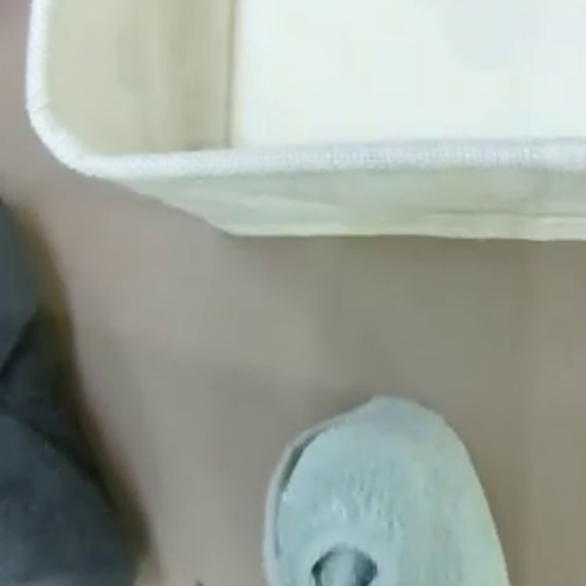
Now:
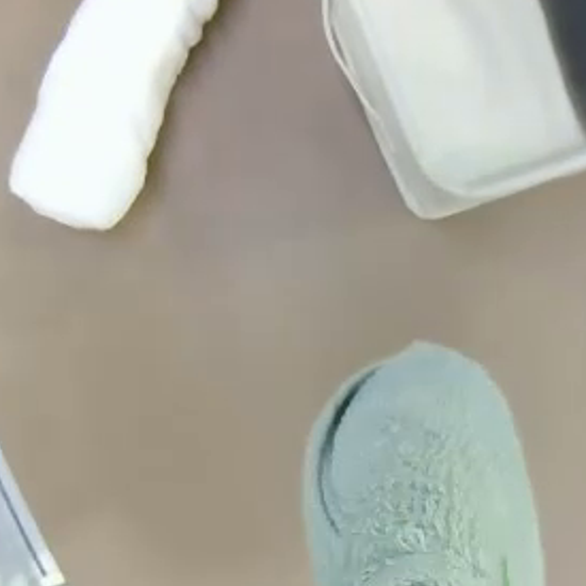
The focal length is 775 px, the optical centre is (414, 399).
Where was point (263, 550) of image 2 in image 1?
out of view
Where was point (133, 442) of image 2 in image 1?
out of view
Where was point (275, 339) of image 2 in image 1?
out of view
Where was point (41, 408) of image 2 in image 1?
out of view
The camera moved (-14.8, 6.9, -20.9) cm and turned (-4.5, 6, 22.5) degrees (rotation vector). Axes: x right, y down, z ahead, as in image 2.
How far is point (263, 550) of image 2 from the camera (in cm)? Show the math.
In image 1: out of view, so can't triangulate
Estimated depth: about 55.2 cm
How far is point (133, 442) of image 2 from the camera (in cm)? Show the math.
In image 1: out of view, so can't triangulate
Estimated depth: about 52.6 cm
